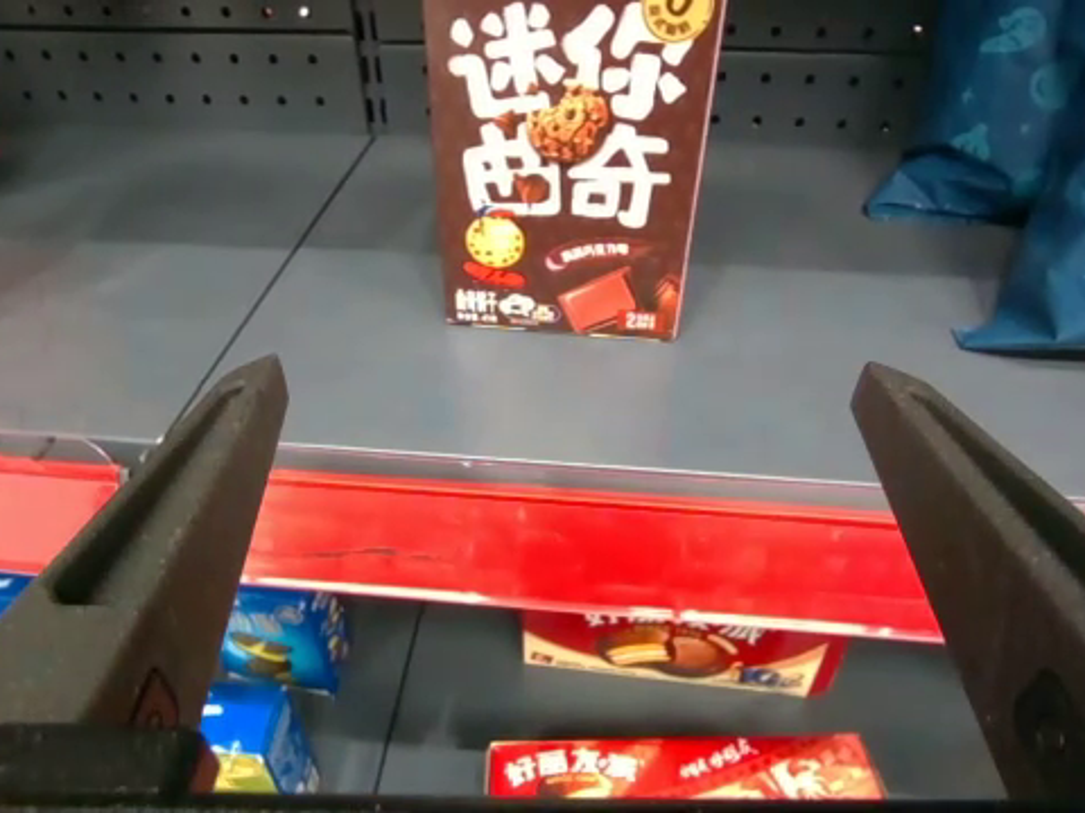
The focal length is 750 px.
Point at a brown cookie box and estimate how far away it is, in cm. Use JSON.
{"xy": [573, 156], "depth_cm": 25.2}
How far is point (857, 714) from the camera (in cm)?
62.8
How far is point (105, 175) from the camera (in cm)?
42.4
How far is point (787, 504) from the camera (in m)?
0.233
